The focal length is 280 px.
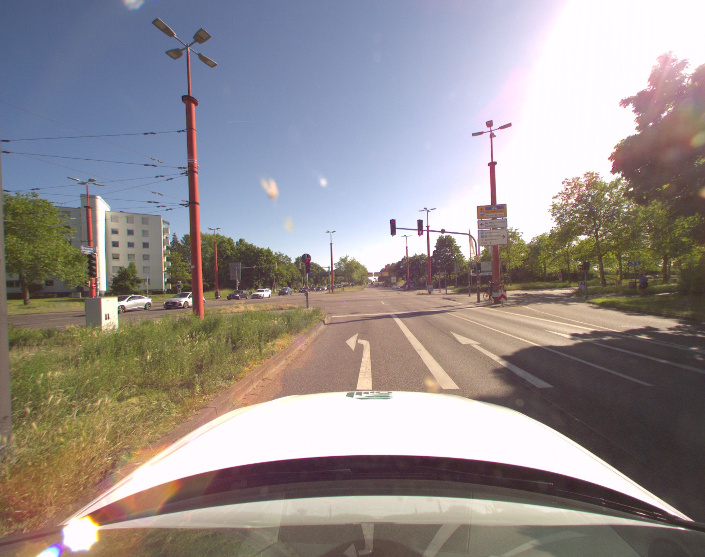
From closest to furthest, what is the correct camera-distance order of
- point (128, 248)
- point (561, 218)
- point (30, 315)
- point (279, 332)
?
1. point (279, 332)
2. point (30, 315)
3. point (561, 218)
4. point (128, 248)

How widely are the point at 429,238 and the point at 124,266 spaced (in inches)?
2613

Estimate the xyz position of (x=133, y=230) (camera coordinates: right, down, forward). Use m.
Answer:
(-49.09, -10.60, 66.29)

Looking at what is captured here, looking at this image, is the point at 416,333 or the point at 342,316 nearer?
the point at 416,333

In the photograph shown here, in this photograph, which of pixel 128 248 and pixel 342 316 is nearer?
pixel 342 316

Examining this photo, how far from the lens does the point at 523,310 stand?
1481cm

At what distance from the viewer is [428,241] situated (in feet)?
138

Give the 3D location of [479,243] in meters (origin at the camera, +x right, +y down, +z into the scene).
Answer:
(9.10, -2.45, 19.74)

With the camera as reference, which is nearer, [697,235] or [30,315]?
[697,235]

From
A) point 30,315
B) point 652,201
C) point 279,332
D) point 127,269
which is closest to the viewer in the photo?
point 279,332

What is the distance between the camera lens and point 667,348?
19.4ft

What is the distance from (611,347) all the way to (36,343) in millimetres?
15734

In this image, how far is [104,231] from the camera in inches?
2490

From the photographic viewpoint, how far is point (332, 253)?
58.9 metres

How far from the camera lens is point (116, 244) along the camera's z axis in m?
67.5

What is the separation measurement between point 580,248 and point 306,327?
195 feet

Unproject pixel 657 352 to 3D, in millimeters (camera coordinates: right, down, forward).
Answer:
(6450, 1549, 5605)

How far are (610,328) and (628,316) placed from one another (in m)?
4.16

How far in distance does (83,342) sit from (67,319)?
699 inches

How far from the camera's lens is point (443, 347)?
654cm

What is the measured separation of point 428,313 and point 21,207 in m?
55.2

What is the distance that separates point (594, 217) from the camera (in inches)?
1190

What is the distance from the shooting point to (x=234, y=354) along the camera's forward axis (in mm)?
5603
